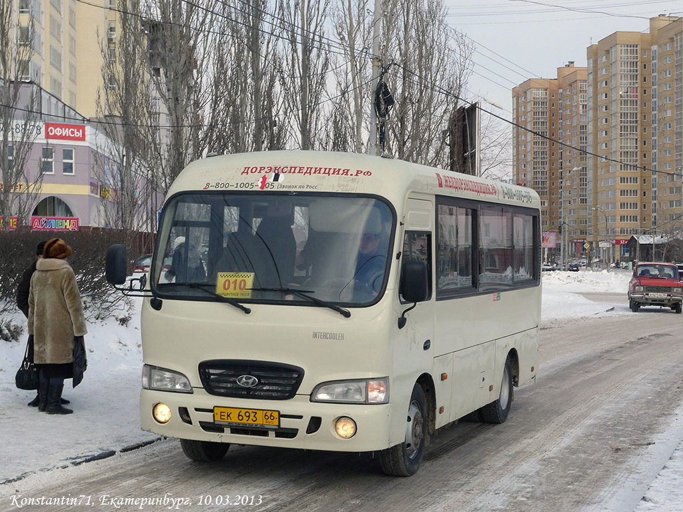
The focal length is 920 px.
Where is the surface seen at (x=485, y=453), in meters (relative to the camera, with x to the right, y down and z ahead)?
(1.33, 1.83, 8.52)

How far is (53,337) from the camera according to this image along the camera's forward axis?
942cm

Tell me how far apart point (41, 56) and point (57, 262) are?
202 ft

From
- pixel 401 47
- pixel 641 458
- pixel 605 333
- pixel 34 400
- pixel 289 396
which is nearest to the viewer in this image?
pixel 289 396

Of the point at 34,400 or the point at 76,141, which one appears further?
the point at 76,141

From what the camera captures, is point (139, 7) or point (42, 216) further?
point (42, 216)

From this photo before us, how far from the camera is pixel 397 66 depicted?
31922mm

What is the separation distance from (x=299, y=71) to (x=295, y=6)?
250cm

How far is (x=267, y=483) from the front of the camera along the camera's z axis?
704cm

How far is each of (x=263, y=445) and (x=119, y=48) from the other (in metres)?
26.9

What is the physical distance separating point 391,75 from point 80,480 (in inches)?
1041

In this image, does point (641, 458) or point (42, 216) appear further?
point (42, 216)

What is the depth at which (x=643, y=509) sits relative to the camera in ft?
20.8

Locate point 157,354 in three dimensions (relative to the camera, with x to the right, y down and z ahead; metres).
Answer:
(-1.43, 0.76, 7.14)

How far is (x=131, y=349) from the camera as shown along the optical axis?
13953 mm

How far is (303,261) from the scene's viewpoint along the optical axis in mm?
6969

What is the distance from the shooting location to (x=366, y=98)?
32.0 metres

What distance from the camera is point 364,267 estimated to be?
6.90 meters

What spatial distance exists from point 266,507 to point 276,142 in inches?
946

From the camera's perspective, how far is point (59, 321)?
948 centimetres

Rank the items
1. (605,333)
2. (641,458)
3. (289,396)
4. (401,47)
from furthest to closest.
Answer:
1. (401,47)
2. (605,333)
3. (641,458)
4. (289,396)

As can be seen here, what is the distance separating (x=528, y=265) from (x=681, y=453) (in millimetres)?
3591

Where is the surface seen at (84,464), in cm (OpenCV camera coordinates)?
(-210, 170, 749)
